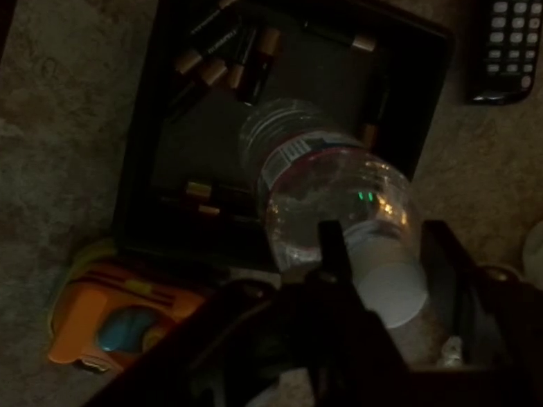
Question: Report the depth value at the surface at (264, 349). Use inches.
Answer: Estimated at 4.7in.

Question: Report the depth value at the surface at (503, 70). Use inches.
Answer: Estimated at 13.1in.

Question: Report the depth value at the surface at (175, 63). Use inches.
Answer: Estimated at 11.5in.

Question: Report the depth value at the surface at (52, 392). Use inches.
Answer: Estimated at 14.3in.

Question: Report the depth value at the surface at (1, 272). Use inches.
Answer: Estimated at 13.0in.

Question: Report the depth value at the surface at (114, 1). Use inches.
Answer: Estimated at 11.6in.

